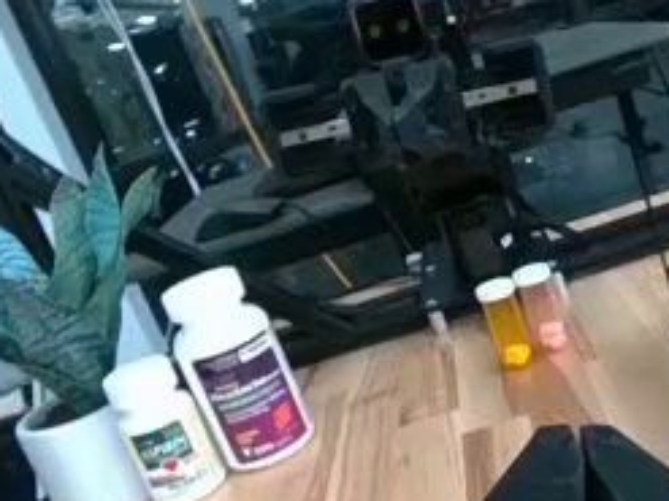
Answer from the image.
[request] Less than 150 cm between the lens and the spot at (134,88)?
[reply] nope
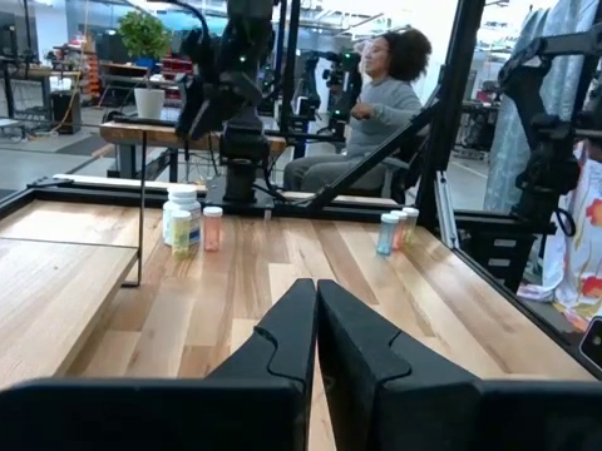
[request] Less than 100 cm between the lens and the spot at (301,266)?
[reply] yep
